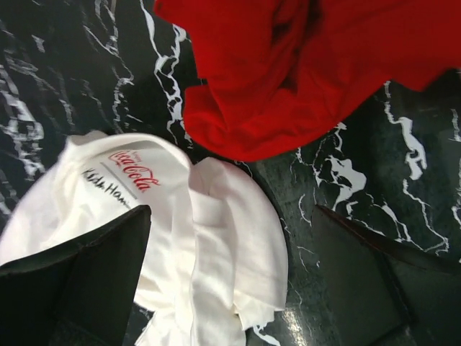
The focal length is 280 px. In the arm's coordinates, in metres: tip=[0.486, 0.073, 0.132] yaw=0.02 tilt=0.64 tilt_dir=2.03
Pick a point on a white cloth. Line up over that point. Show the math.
White cloth: at (213, 279)
Where the gripper would land: (270, 160)
Offset right in the image ≈ -0.033 m
Offset up in the image ≈ -0.087 m
Image right, in the arm's axes = (cos(yaw), sin(yaw)) = (cos(0.02), sin(0.02)) = (1.000, 0.020)
Image up, in the arm's axes = (-sin(yaw), cos(yaw)) = (-0.020, 1.000)
Move = offset right × image right + offset up × image up = -0.033 × (1.000, 0.020) + (-0.087) × (-0.020, 1.000) = (-0.031, -0.088) m
Goal = tip + move = (0.486, 0.073) + (-0.031, -0.088) = (0.455, -0.015) m
Distance to move = √((-0.031)² + (-0.088)²) = 0.093 m
Lined up to begin with (within 0.02 m)? 0.093 ≥ 0.02, so no
